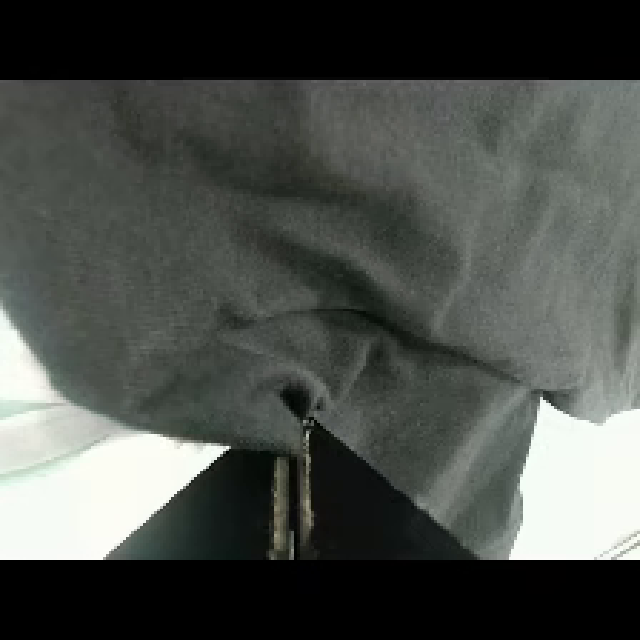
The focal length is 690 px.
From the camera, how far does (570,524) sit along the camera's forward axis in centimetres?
34.9

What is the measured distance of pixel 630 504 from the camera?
396 millimetres

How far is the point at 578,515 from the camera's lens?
1.152ft
